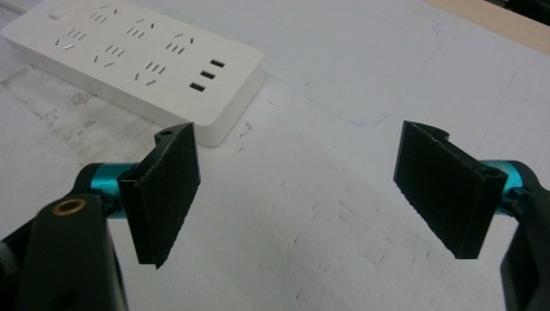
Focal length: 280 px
How far is the spot at (535, 62) from me, looking through this camera? I need it in centimetres. Leave out the unit.
27.3
How far is the spot at (204, 51) from me, looking through this camera? I need it in centimetres. Leave out the unit.
23.0
How far is the spot at (367, 240) from me, looking through this camera? I need it in centimetres. Leave out the unit.
18.8
How far is the spot at (485, 154) from me, looking through this camera? I need it in centimetres. Leave out the unit.
22.2
How far is the spot at (420, 195) from me, looking through this camera? I need it in centimetres. Leave out the unit.
9.8
How far is the spot at (69, 172) from me, looking through this camera? I need it in centimetres. Leave out the unit.
20.7
What's the camera's distance to the spot at (184, 175)? I need it in centimetres. Leave out the unit.
10.0
